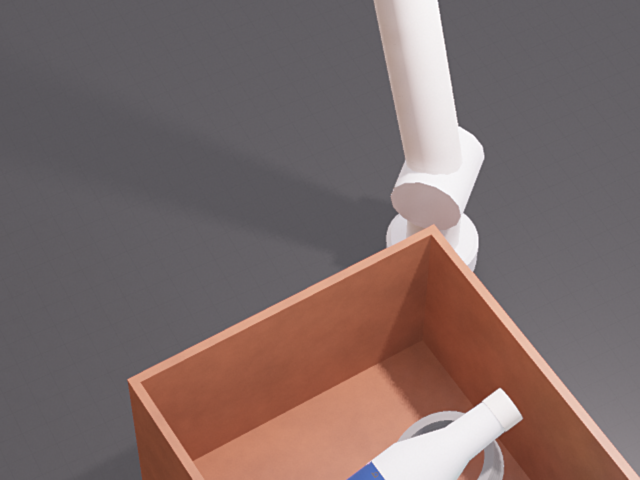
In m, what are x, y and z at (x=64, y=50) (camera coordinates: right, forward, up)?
(-0.266, 1.996, 0.197)

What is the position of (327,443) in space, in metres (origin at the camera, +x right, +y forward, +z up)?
(0.007, 1.717, -0.182)

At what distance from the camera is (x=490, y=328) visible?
1624 millimetres

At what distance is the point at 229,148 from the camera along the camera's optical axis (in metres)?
1.920

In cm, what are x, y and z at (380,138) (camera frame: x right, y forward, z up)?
(6.1, 192.8, 10.2)

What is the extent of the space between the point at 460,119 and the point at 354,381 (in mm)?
333

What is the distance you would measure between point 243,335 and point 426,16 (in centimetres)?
30.4

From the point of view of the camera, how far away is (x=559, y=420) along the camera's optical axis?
157.9 centimetres

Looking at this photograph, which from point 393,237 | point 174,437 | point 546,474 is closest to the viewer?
point 174,437

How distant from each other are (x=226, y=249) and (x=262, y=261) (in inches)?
1.48

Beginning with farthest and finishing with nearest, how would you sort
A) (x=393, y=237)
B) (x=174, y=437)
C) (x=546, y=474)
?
(x=393, y=237) → (x=546, y=474) → (x=174, y=437)

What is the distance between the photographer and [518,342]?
1.583 metres

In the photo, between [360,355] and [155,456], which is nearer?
[155,456]

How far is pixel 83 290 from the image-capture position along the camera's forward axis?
181.8 centimetres

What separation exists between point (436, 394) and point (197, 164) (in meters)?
0.353

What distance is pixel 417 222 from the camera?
5.712ft

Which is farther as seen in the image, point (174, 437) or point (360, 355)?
point (360, 355)

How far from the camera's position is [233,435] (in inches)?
67.46

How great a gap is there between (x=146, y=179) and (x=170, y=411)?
1.137 ft

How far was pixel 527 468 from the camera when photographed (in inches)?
66.55

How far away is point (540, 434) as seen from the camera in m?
1.629

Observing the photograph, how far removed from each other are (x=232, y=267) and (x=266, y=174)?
0.117 meters
